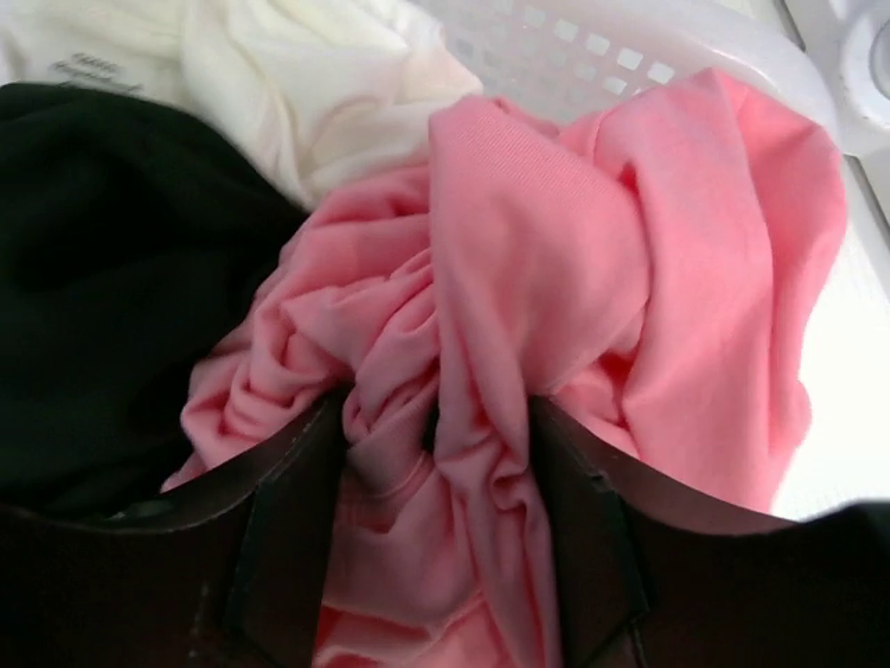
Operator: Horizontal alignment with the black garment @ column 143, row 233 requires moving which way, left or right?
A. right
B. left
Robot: B.
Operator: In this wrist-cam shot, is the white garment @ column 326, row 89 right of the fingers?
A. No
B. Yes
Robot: A.
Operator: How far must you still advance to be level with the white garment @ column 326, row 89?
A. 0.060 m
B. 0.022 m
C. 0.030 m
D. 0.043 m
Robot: A.
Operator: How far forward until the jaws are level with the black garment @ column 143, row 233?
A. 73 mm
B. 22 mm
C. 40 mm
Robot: B.
